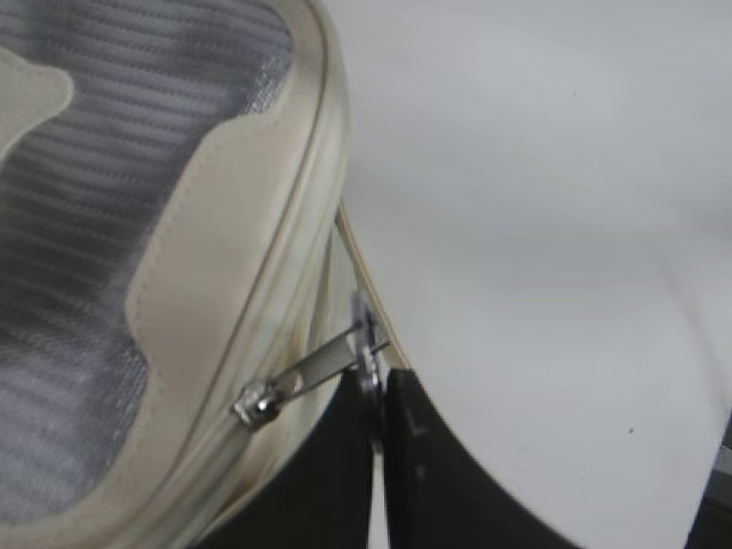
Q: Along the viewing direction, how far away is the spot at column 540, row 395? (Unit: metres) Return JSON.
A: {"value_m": 0.266}
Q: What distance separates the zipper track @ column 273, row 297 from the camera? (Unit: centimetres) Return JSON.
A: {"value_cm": 14.4}
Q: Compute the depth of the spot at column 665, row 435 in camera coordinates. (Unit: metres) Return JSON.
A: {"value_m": 0.259}
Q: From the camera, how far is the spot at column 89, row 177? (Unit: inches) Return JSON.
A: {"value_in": 6.1}
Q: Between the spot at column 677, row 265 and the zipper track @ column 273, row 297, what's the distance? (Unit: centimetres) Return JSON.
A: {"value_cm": 23.5}
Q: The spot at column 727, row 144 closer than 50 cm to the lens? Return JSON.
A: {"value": true}
